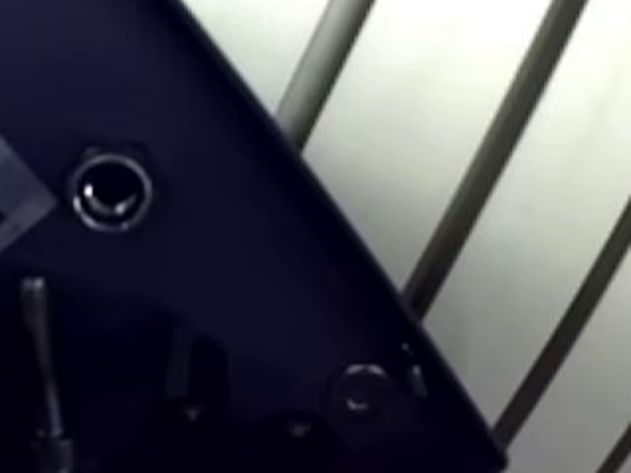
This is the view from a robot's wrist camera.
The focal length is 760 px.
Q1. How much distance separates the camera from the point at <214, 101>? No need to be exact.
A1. Looks like 0.16 m.

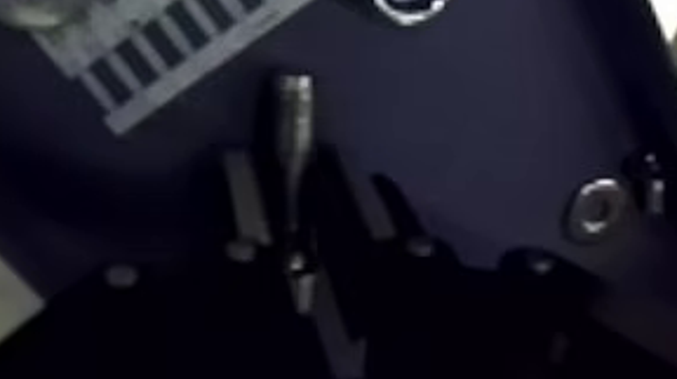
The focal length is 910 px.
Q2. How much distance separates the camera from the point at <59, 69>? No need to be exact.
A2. Looks like 0.16 m.

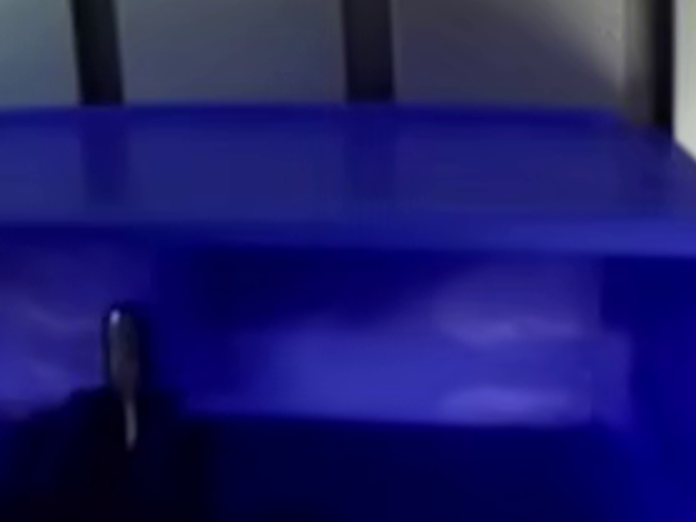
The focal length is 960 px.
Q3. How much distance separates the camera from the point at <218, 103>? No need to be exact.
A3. Looks like 0.17 m.

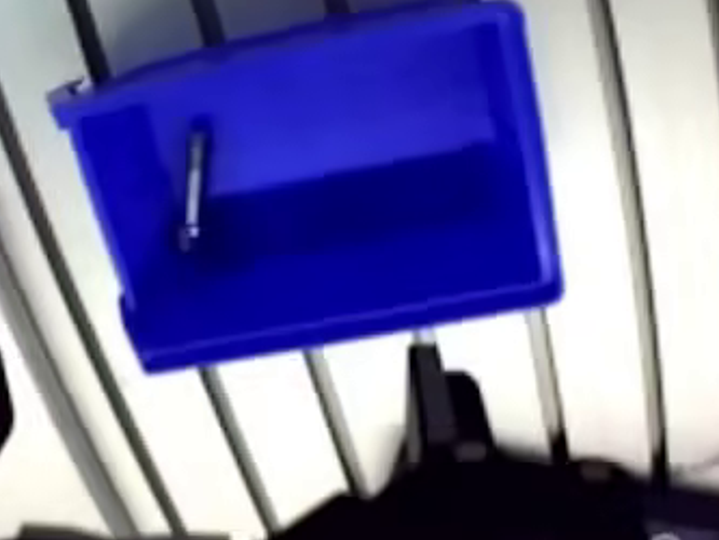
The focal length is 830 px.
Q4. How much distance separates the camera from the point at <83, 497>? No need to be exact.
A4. Looks like 0.39 m.

